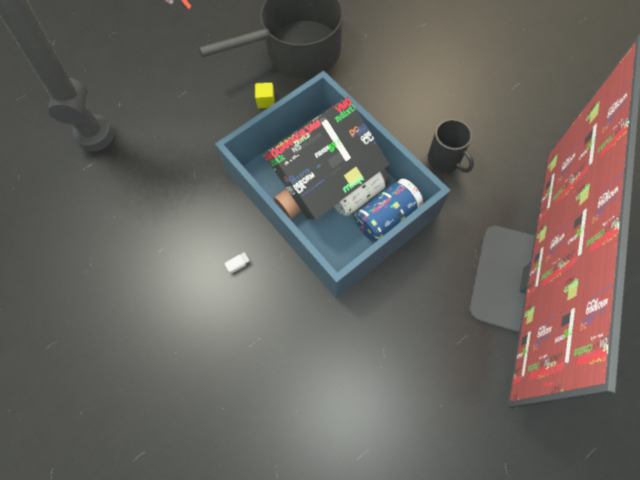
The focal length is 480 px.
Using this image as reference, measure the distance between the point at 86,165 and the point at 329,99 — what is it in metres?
0.60

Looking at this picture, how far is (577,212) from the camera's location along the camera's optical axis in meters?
0.77

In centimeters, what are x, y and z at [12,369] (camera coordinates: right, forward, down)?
(-62.2, 96.7, 26.2)

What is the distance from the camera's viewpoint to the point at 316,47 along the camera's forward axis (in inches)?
44.69

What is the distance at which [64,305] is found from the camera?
39.97 inches

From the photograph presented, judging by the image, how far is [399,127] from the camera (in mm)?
1162

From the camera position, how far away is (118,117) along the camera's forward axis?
1196 mm

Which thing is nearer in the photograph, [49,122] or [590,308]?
[590,308]

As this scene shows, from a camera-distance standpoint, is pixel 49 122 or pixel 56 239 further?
pixel 49 122

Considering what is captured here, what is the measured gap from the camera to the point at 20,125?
1.19 meters

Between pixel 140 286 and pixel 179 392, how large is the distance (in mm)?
243

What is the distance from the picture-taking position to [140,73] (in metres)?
1.25

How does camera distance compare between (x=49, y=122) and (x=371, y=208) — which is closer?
(x=371, y=208)

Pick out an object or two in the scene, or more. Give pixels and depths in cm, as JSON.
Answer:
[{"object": "cube", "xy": [264, 95], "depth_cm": 115.8}, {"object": "monitor", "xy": [569, 254], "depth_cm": 75.1}]

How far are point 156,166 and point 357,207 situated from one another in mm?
492

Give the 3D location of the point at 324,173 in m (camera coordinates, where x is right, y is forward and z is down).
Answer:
(0.009, 0.945, -0.131)

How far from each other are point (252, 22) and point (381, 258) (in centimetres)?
76.6

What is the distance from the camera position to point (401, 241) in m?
1.01
